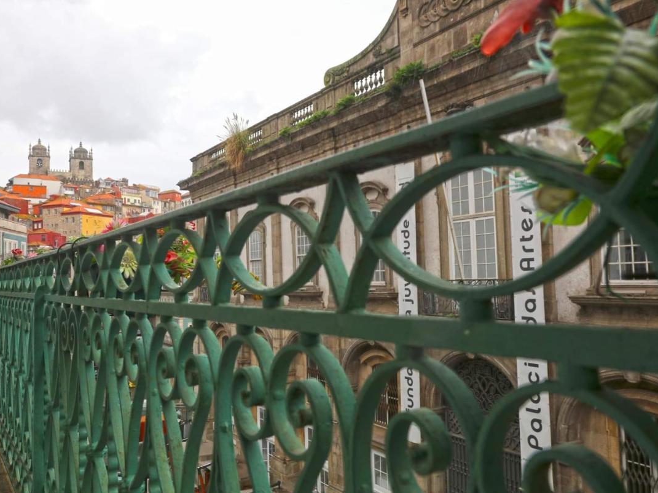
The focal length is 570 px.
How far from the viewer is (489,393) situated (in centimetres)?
931

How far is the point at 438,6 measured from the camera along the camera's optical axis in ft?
32.3

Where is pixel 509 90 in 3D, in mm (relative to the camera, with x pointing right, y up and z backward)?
(2645, 2287, -8508)

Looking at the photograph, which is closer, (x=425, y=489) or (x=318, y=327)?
(x=318, y=327)

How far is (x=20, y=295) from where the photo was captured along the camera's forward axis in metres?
2.80

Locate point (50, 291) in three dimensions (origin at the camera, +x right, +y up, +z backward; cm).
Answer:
(-111, -18, -225)

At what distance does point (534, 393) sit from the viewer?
0.51 m

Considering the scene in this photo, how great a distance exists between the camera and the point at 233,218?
14915mm

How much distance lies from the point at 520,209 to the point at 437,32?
396 centimetres

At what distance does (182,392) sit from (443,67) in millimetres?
8771

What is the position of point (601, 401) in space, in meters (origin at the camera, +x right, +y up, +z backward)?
(0.22, -0.12, -0.46)

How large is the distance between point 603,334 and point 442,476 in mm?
10359

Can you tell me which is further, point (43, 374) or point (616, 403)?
point (43, 374)

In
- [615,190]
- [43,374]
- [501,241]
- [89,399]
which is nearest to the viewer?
[615,190]

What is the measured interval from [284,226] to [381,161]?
43.6 feet

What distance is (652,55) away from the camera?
1.26 ft

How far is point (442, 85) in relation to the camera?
916 centimetres

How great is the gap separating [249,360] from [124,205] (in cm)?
6624

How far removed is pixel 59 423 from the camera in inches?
84.1

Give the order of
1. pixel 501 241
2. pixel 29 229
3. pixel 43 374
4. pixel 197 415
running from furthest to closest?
pixel 29 229 > pixel 501 241 > pixel 43 374 > pixel 197 415

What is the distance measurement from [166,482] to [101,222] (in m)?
63.0

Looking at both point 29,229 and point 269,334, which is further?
point 29,229

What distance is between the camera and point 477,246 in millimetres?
9568
